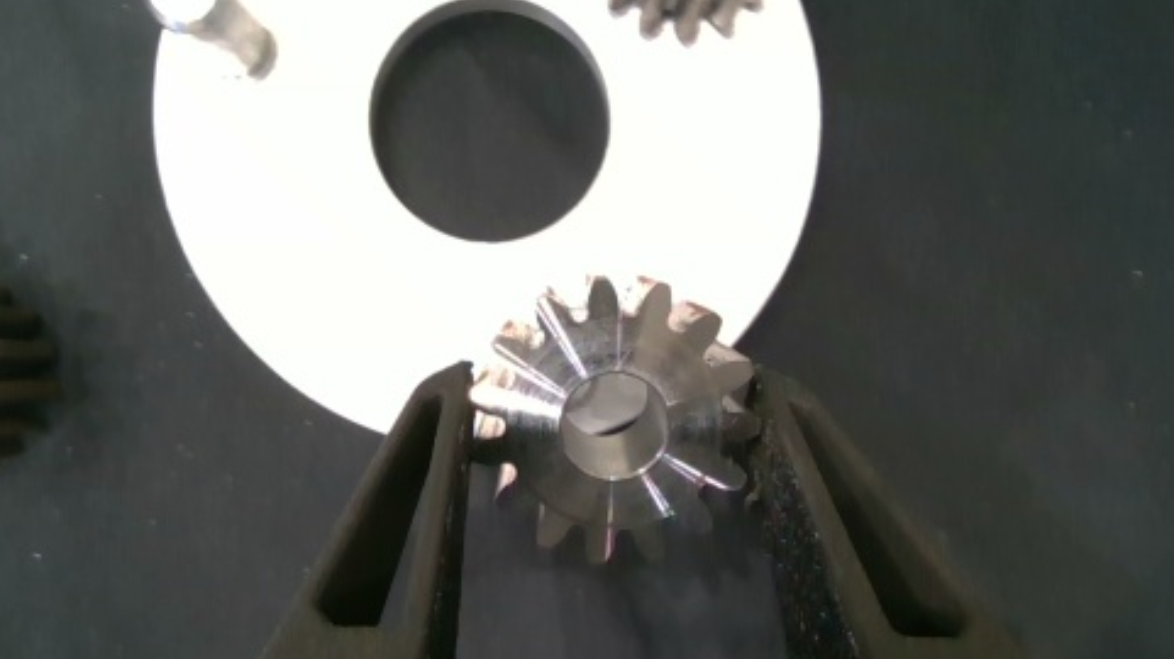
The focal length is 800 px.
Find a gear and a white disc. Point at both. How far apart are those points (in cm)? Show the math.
Gear: at (608, 418), depth ≈ 11.0 cm
White disc: at (364, 298), depth ≈ 16.5 cm
Offset in the image plane ≈ 5.2 cm
Depth offset = 16.5 - 11.0 = 5.5 cm
Distance = sqrt(offset in the image plane^2 + depth offset^2) = sqrt(5.2^2 + 5.5^2) = 7.6 cm
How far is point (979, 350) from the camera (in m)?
0.180
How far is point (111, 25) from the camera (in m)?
0.167
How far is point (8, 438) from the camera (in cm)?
16.4
